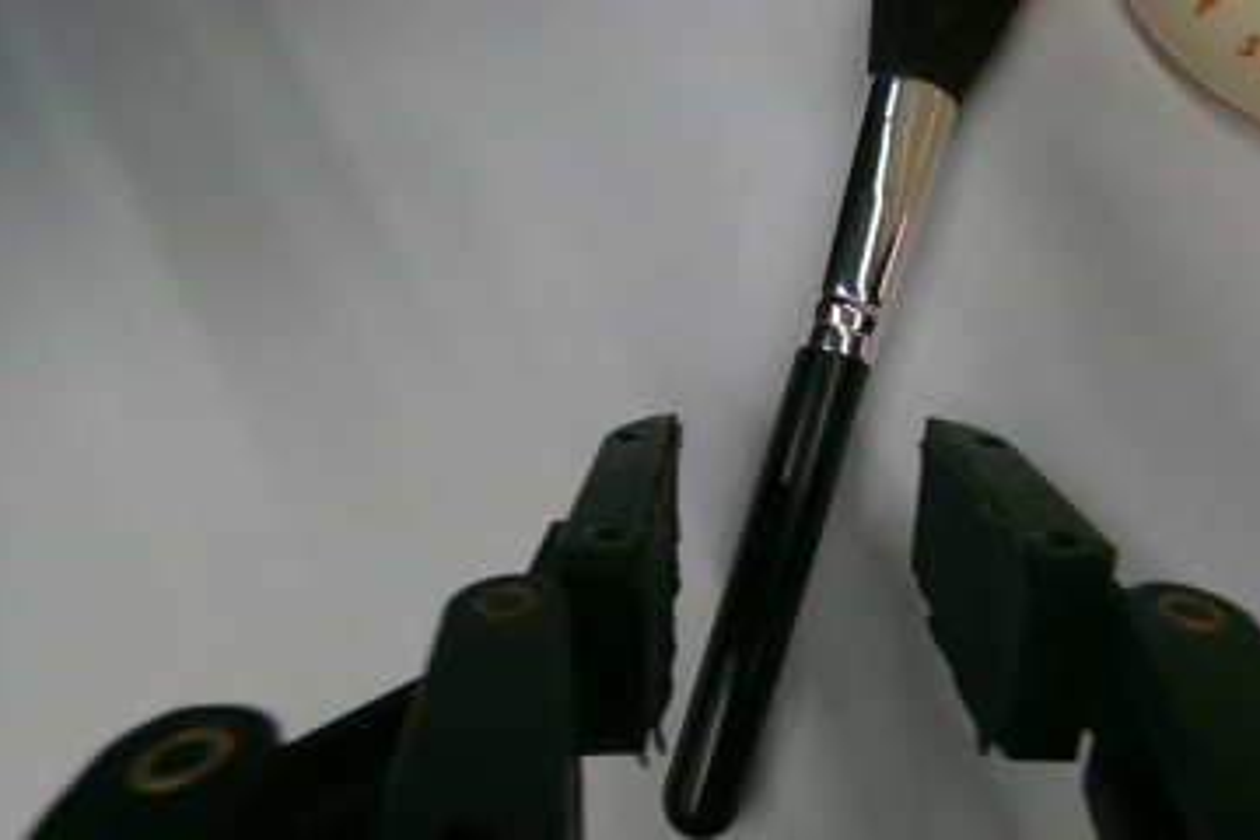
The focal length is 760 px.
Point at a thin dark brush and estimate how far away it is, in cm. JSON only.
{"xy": [932, 36], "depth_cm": 12.0}
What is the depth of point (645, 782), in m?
0.120
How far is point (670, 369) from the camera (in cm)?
12.9
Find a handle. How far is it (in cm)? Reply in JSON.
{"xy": [754, 621], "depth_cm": 11.3}
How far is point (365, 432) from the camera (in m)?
0.136
